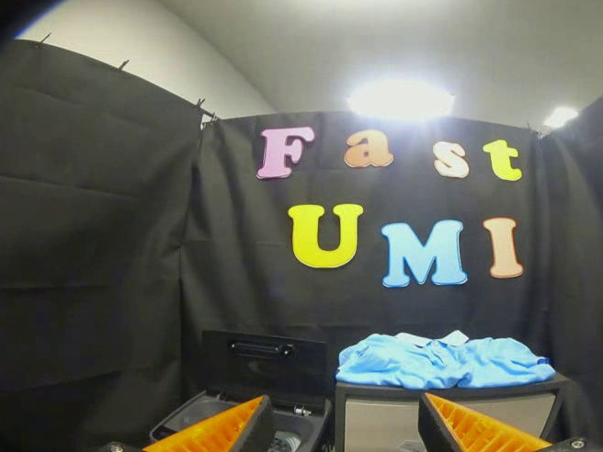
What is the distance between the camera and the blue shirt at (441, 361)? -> ~43.1 cm
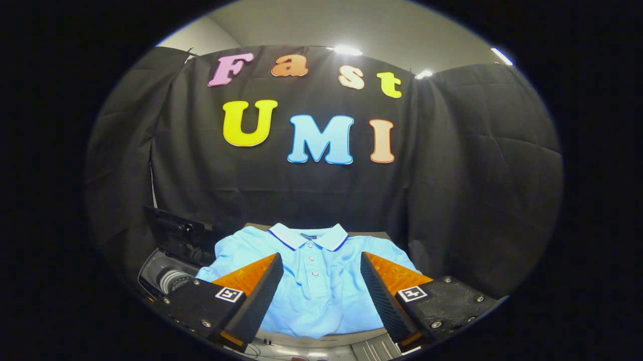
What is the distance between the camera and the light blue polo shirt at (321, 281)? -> ~21.6 cm
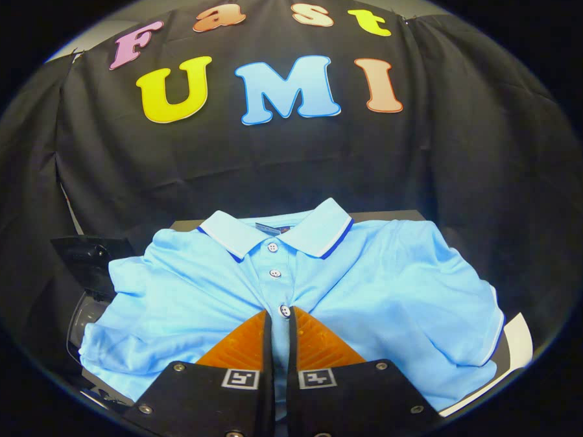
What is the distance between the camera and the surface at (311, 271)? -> ~17.5 cm
